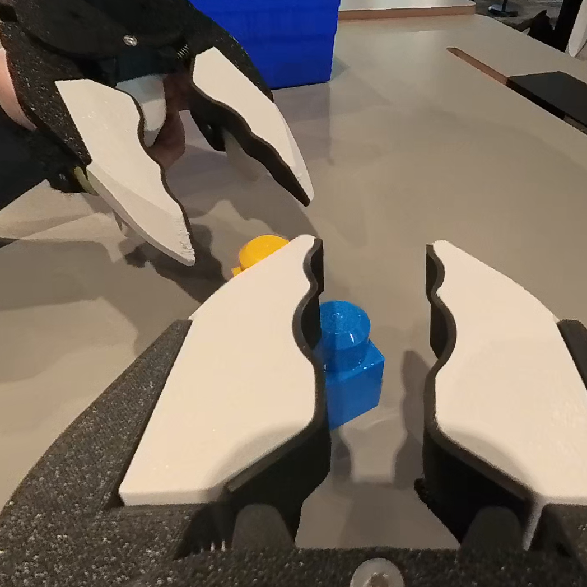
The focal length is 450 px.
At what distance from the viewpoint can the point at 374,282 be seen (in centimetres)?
27.9

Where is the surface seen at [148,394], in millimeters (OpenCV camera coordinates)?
(-23, 17, 83)

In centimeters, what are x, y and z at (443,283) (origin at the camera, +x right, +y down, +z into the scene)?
(3.5, -0.2, 9.9)

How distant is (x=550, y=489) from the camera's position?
57mm

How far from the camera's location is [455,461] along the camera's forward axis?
0.07 metres

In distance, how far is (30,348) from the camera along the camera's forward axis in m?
0.26

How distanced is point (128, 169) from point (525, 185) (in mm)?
303

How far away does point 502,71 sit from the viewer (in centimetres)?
54.1

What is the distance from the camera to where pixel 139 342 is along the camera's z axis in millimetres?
258

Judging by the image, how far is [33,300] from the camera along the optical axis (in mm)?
284

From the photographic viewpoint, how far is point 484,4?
140.80 inches

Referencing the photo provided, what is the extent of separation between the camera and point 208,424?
0.247 ft

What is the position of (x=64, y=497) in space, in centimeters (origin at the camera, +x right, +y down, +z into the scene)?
(-2.9, 2.7, 6.9)

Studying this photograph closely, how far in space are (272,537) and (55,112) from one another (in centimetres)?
20.3

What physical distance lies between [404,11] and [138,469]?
0.83m
